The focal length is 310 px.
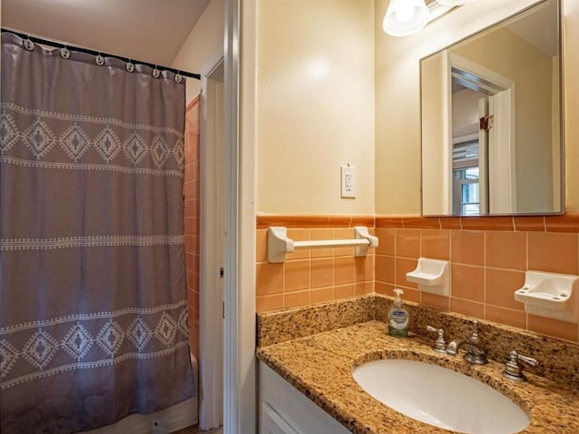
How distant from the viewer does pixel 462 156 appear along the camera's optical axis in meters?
0.95

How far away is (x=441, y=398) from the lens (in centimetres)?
82

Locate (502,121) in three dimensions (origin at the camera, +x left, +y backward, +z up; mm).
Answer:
(-581, -858, 261)

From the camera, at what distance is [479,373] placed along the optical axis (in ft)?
2.50

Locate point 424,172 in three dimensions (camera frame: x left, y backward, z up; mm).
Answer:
(-449, -1042, 148)

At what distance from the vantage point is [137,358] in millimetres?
1594

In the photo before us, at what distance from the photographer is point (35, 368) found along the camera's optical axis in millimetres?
1377

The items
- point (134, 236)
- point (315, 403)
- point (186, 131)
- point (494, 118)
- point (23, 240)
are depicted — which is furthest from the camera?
point (186, 131)

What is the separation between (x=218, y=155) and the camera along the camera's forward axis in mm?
1729

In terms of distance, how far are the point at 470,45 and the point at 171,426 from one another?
2161 mm

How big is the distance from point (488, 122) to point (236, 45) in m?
0.76

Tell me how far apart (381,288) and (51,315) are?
1449 mm

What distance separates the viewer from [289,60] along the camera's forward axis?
1.01 meters

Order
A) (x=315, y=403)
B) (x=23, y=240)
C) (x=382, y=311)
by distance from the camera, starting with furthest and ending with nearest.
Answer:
(x=23, y=240)
(x=382, y=311)
(x=315, y=403)

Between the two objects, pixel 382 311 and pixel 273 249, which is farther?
pixel 382 311

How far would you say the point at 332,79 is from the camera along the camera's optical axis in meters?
1.10

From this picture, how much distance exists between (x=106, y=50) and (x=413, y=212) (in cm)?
228

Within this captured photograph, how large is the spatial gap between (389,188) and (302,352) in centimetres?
64

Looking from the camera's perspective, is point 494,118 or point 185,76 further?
point 185,76

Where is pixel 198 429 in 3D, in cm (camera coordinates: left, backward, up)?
(50, -174, -118)

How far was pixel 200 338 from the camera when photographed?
1750mm

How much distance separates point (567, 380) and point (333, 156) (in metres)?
0.84

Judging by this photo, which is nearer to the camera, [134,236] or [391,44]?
[391,44]
